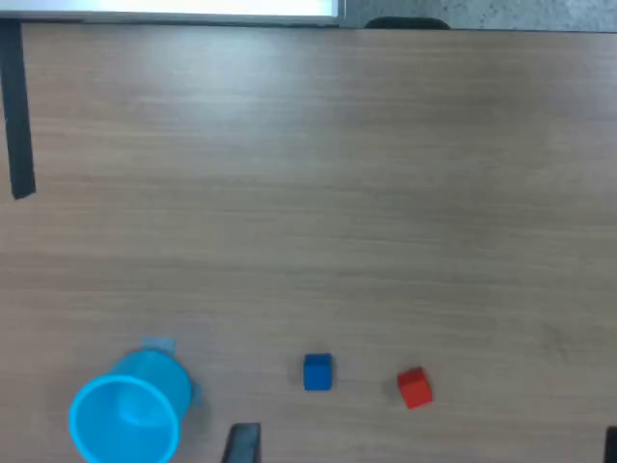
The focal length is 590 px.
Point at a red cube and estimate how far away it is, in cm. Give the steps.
Location: (415, 386)
Edge pixels: (409, 370), (420, 405)
Span in pixels = sqrt((420 - 409)^2 + (405 - 370)^2) = 37 px
True span ≈ 3.3 cm
Distance from the camera = focal length * true span / span in pixels = 590 * 3.3 / 37 = 52.6 cm
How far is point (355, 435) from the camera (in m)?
0.593
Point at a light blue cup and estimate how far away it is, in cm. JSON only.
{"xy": [127, 414], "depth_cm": 59.7}
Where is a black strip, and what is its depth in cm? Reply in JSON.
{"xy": [26, 178], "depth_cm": 55.2}
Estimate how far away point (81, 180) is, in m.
0.549
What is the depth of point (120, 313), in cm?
57.8
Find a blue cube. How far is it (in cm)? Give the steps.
Location: (318, 364)
Edge pixels: (318, 354), (318, 391)
Span in pixels = 391 - 354 = 37 px
True span ≈ 3.4 cm
Distance from the camera = focal length * true span / span in pixels = 590 * 3.4 / 37 = 54.2 cm
